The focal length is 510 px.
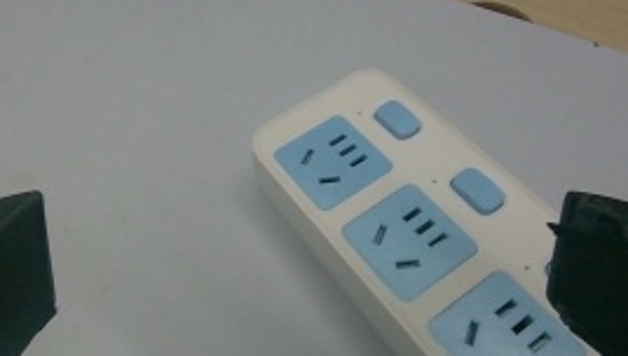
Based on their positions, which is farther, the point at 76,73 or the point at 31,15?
the point at 31,15

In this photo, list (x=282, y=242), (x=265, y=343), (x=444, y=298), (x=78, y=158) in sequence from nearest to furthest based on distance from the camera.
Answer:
(x=444, y=298) < (x=265, y=343) < (x=282, y=242) < (x=78, y=158)

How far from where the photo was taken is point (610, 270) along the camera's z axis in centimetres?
8.4

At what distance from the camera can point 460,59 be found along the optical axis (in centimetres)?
27.4

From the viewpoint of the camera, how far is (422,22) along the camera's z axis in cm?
29.1

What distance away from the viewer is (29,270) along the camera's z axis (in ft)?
0.252

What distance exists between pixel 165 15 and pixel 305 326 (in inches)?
8.07

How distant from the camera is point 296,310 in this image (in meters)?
0.196

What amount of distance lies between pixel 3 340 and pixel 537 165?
0.723ft

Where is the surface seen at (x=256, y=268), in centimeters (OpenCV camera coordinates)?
(-2.4, 3.7, 20.5)

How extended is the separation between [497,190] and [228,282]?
0.107 meters

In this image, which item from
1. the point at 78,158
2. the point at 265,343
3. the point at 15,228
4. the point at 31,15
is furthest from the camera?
the point at 31,15

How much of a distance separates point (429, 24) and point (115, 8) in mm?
186

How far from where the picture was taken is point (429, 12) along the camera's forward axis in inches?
11.65

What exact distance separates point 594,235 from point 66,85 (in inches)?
10.24

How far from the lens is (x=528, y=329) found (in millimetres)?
163

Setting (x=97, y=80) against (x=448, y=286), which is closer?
(x=448, y=286)

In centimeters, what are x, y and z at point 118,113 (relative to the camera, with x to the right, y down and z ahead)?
(-10.1, -3.3, 25.3)

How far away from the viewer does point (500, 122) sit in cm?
25.0

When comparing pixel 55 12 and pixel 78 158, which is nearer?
pixel 78 158

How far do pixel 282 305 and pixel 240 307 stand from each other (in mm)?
16

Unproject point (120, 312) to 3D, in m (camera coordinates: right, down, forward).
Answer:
(-0.077, 0.053, 0.193)

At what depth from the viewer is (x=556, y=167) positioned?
23.5 centimetres
